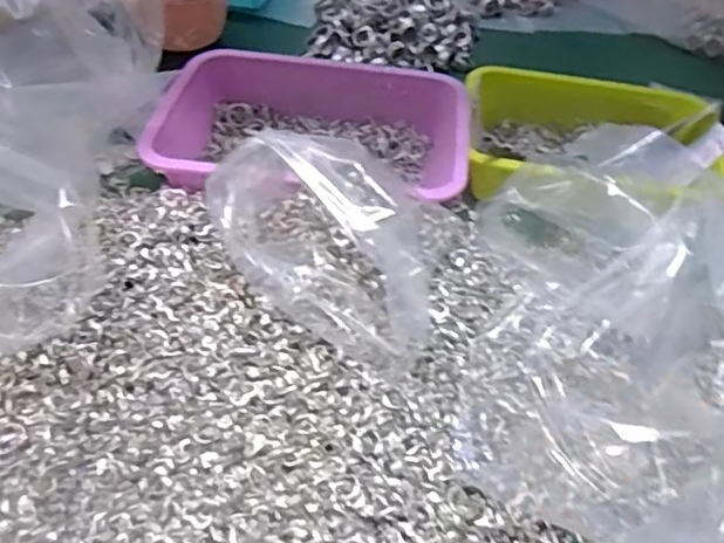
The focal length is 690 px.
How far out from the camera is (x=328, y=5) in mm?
1007

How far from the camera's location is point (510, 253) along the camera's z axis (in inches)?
22.74

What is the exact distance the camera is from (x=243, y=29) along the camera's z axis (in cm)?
96.8

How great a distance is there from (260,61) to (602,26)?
56.5 centimetres

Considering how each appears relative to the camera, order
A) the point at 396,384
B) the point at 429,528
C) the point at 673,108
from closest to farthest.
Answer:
the point at 429,528 < the point at 396,384 < the point at 673,108

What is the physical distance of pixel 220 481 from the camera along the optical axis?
17.71 inches

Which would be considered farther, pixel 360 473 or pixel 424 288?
pixel 424 288

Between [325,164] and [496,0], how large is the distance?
2.392 ft

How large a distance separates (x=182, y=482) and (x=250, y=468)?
0.046m

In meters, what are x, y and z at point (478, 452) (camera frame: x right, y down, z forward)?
(0.079, 0.122, 0.464)

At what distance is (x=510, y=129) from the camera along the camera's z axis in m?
0.782

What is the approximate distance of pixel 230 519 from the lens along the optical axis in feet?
1.412

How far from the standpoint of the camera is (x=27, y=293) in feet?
1.749

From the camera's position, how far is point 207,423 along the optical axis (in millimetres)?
464

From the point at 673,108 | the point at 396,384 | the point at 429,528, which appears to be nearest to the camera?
the point at 429,528

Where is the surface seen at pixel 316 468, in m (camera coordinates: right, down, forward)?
(-0.029, 0.126, 0.438)

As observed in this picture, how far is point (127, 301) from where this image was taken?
1.743ft

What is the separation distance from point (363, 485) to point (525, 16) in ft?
2.721

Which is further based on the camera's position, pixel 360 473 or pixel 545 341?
pixel 545 341

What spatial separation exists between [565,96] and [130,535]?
0.618 metres

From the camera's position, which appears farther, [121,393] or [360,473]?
[121,393]

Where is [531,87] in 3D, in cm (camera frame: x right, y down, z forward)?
(18.9, -20.6, 76.6)

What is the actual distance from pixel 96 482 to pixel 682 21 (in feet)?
3.286
